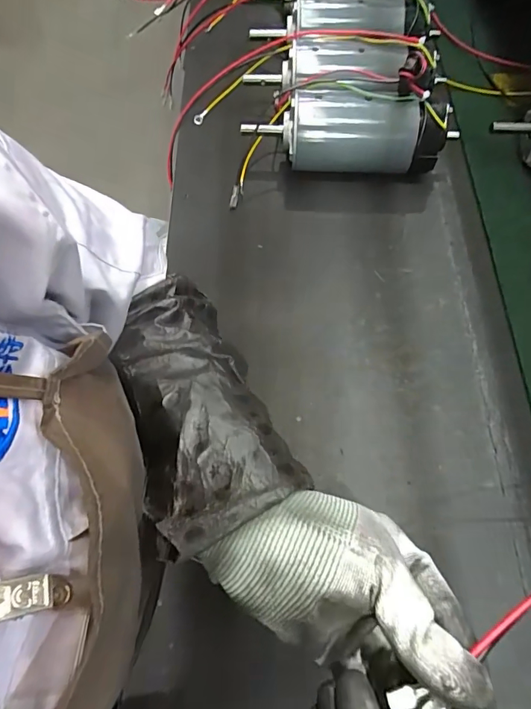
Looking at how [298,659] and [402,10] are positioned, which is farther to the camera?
[402,10]

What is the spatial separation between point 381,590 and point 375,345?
0.243 meters

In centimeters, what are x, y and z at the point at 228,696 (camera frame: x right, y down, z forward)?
(-2.6, 23.9, 32.1)

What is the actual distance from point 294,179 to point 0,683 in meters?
0.472

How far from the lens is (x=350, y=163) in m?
0.453

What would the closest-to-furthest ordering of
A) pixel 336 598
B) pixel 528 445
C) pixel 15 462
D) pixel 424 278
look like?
pixel 15 462, pixel 336 598, pixel 528 445, pixel 424 278

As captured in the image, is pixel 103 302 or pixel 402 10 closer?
pixel 103 302

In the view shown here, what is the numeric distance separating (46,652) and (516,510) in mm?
339

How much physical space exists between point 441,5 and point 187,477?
776mm

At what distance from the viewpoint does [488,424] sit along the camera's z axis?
37.7 centimetres

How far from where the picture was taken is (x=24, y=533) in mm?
165

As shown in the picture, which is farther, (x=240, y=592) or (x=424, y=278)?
(x=424, y=278)

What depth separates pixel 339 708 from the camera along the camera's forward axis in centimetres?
21.5

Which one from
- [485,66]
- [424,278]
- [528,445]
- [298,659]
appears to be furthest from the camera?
[485,66]

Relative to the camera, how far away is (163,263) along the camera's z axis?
12.34 inches

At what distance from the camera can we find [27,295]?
0.165m

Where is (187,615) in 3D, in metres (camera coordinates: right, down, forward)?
(-0.058, 0.195, 0.340)

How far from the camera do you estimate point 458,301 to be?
41.7 centimetres

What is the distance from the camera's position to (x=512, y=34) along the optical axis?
0.629 metres

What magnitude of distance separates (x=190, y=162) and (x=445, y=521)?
486mm

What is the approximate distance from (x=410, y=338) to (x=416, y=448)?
0.340 feet

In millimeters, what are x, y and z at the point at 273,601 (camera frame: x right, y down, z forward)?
(4, 116, 213)

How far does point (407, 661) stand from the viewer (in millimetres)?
197
